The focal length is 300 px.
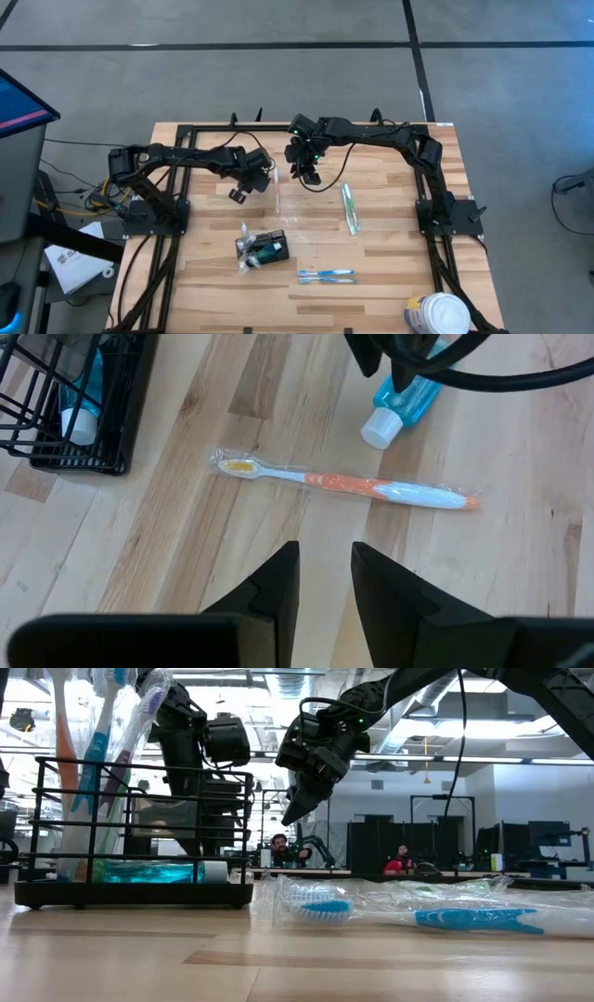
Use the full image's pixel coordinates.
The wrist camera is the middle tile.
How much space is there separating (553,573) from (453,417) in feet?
0.399

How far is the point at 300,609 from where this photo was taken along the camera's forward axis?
0.203 m

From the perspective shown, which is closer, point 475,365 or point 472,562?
point 472,562

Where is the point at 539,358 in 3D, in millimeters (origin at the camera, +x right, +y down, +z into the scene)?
(182, -109, 224)

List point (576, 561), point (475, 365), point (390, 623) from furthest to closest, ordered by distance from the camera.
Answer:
point (475, 365)
point (576, 561)
point (390, 623)

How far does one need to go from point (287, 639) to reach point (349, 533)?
5.51 inches

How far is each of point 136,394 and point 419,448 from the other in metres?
0.236

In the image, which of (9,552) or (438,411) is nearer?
(438,411)

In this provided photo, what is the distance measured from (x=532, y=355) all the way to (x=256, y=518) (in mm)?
242

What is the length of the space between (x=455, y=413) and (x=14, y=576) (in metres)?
0.369

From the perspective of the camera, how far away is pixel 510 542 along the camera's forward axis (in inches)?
7.64

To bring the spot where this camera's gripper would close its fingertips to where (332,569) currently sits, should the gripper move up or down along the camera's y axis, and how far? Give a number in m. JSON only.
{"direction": "down", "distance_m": 0.027}

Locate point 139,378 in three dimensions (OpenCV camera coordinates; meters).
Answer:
(-0.138, -0.108, 0.259)

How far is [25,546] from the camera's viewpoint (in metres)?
0.246

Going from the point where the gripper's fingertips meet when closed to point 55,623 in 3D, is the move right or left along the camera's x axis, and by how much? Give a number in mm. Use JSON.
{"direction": "left", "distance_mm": 38}

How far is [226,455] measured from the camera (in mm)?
241

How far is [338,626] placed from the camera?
0.644 ft

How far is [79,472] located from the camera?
0.257 m

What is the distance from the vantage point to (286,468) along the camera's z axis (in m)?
0.231

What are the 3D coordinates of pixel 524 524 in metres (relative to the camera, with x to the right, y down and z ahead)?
(0.149, 0.015, 0.196)

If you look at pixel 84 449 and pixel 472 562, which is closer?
pixel 472 562

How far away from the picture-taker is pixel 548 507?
19.6 centimetres

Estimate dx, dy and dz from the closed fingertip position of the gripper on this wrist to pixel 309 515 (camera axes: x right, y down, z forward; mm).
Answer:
(-2, -9, 109)

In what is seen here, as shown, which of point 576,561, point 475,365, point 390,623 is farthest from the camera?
point 475,365

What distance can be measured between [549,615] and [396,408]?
162 mm

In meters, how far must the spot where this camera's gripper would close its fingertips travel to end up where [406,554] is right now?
0.113

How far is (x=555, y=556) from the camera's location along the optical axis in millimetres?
188
